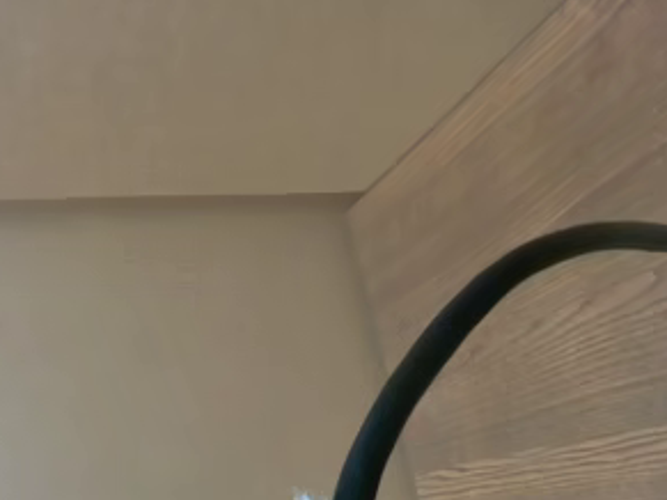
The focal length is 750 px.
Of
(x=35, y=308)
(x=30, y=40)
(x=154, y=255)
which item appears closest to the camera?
(x=30, y=40)

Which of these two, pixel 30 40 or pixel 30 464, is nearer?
pixel 30 40

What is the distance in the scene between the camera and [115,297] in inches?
36.35

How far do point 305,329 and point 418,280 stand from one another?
0.589ft

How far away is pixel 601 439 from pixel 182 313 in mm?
528

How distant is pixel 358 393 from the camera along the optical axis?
1.011 meters

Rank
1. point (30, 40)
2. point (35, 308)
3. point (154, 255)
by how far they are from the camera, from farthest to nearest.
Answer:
point (154, 255), point (35, 308), point (30, 40)

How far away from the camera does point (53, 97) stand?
25.97 inches

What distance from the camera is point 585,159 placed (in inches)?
26.28

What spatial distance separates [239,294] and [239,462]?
8.51 inches

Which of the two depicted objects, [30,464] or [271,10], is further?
[30,464]

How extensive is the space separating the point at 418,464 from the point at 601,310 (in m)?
0.396

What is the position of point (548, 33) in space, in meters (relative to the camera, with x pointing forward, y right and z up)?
(0.700, 0.202, 0.203)

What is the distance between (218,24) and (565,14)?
0.313 meters

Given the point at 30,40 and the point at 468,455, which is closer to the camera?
the point at 30,40

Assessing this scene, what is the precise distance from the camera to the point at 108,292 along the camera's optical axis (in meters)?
0.923

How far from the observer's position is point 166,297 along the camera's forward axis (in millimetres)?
949

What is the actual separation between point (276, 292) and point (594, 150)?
1.617ft

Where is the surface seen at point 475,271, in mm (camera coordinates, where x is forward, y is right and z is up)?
(825, 158, -25)

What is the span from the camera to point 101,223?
947 mm

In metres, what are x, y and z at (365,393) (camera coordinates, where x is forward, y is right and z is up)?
(1.016, 0.045, -0.197)

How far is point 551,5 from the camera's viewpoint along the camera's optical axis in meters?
0.684

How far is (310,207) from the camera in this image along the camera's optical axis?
107.7 centimetres
